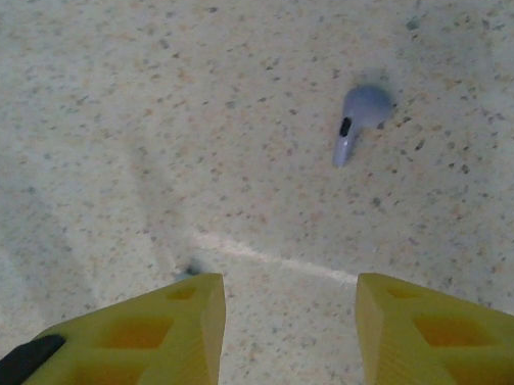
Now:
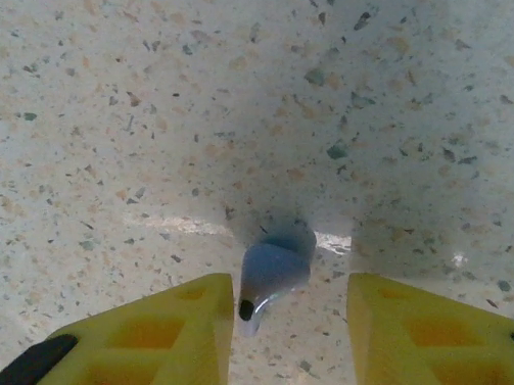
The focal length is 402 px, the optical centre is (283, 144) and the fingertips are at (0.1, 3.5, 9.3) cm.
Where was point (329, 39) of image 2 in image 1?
out of view
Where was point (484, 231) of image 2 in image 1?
[510, 79]
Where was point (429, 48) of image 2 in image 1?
out of view
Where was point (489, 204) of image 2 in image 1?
out of view
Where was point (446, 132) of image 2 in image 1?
[484, 8]
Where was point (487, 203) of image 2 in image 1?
[512, 59]
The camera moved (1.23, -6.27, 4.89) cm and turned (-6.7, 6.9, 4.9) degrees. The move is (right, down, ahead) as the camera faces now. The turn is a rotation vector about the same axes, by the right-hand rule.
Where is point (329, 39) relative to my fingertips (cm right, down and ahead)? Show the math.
In image 1: out of view, so can't triangulate
Depth ≈ 8.0 cm
Right of the camera = (x - centre x) * depth / focal length = (329 - 283) * 8.0 / 402 = 0.9 cm
Down from the camera = (y - centre y) * depth / focal length = (39 - 144) * 8.0 / 402 = -2.1 cm
Offset = (right, down, depth) - fingertips = (0.9, -2.1, 8.0) - (0.1, 3.5, 9.3) = (0.8, -5.6, -1.3) cm
Between the fingers? no
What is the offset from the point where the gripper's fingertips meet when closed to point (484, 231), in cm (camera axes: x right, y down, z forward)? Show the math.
In image 1: (510, 79)
Lens distortion: small
With the camera's turn undone = (510, 79) rotated by (6.7, -6.9, -4.9) degrees = (447, 18)
Shift in y = 18 - 231 = -213 px
Pixels from centre = 18 - 144 = -126 px
Depth = (focal length * move down - pixels from centre * move ahead) / shift = (402 * (-6.27) - (-126) * 4.89) / (-213) = (-2520.54 - (-616.14)) / (-213) = -1904.4 / (-213) = 8.9 cm
Right of the camera = (x - centre x) * depth / focal length = (484 - 283) * 8.9 / 402 = 4.5 cm
Down from the camera = (y - centre y) * depth / focal length = (231 - 144) * 8.9 / 402 = 1.9 cm
Offset = (right, down, depth) - fingertips = (4.5, 1.9, 8.9) - (0.1, 3.5, 9.3) = (4.4, -1.6, -0.4) cm
Between the fingers? maybe
